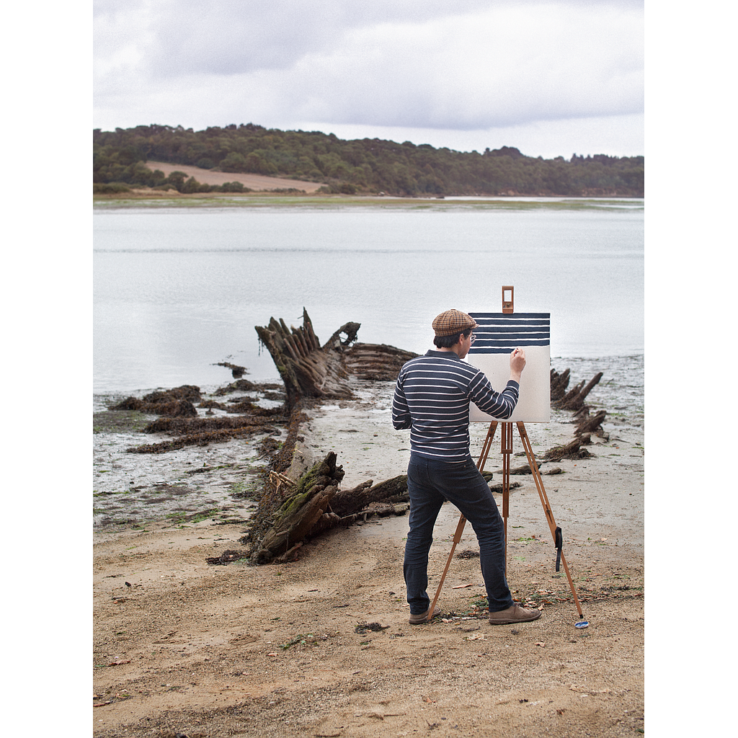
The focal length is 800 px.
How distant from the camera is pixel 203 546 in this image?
6133mm

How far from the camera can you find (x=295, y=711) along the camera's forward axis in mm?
3225

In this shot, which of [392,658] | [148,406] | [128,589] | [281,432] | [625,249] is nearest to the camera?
[392,658]

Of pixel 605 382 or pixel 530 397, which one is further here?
pixel 605 382

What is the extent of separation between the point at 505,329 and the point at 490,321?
93 millimetres

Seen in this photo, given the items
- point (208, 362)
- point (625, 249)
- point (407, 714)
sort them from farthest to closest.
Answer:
point (625, 249)
point (208, 362)
point (407, 714)

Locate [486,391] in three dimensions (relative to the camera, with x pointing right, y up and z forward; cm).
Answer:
(57, -11, 385)

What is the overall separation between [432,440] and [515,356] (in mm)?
649

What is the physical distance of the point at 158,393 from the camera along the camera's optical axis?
13.8 metres

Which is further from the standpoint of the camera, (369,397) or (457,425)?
(369,397)

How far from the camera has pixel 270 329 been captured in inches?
506

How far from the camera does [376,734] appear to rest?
9.82 feet

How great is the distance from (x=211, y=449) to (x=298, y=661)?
6285mm

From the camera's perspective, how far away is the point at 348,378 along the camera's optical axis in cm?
1372

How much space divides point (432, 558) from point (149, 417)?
7.83 meters

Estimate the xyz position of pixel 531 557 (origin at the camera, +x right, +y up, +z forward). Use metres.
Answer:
(1.06, -1.23, 5.20)

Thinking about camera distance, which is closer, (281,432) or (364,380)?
(281,432)

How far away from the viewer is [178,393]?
13750 mm

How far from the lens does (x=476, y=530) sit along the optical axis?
13.2 ft

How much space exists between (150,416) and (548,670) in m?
9.81

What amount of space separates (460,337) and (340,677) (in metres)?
1.66

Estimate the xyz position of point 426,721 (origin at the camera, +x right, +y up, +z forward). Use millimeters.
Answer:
(218, -1342, 3035)

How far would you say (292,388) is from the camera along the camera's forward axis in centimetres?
1205
